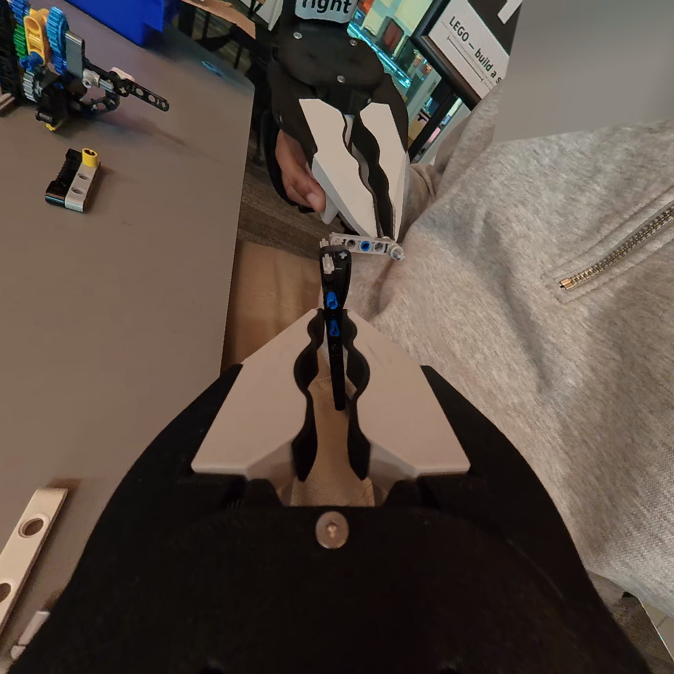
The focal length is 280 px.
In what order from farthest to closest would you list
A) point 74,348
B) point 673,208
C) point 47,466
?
point 673,208, point 74,348, point 47,466

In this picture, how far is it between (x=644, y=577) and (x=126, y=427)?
24.0cm

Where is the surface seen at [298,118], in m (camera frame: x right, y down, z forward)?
(-0.023, -0.132, 0.170)

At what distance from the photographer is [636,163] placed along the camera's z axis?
0.558ft

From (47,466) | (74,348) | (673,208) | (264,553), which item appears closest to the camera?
(264,553)

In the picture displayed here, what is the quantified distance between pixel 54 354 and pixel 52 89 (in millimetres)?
190

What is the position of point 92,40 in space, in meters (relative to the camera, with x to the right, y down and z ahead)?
(-0.252, -0.306, 0.291)

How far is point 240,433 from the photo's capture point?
0.072 m

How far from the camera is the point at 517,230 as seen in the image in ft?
0.668

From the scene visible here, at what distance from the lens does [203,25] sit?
85.09 inches

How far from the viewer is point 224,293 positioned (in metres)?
0.199

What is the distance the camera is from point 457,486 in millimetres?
61

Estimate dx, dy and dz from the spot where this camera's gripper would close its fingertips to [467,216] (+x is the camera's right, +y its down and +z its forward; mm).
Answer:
(107, -85, 80)

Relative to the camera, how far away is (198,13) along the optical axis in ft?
7.106

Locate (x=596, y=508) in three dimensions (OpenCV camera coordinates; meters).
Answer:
(0.130, 0.086, 0.142)

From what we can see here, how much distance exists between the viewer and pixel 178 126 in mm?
289

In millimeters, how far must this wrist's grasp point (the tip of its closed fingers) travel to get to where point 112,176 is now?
197

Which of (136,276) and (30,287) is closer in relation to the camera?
(30,287)

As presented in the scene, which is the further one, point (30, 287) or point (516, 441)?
point (516, 441)

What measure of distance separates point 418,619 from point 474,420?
0.153ft

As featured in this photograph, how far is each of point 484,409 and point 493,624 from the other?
14.7 cm

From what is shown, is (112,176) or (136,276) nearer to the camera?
(136,276)

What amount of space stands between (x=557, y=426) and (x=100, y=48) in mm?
528

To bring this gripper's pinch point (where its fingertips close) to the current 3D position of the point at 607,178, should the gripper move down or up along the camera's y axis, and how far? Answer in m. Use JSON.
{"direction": "up", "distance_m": 0.086}

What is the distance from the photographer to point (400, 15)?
389.3 centimetres

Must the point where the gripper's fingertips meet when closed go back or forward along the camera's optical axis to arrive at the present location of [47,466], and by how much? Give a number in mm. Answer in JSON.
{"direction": "back", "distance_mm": 47}

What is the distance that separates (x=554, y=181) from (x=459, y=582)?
253 mm
